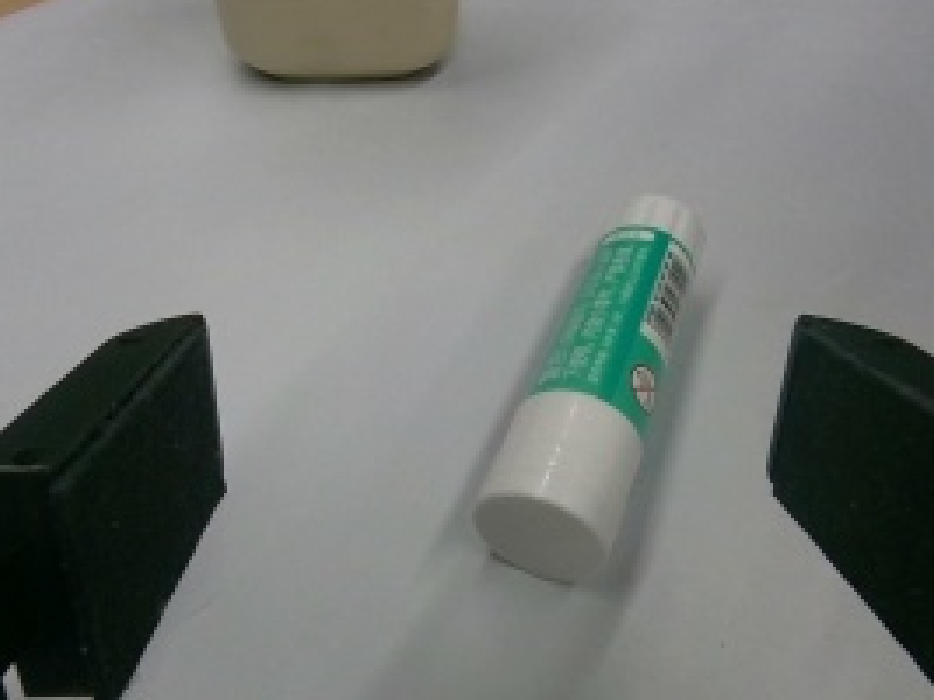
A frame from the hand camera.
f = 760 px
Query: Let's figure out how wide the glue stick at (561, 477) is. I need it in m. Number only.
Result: 0.023
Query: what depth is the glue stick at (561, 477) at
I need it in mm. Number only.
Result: 132
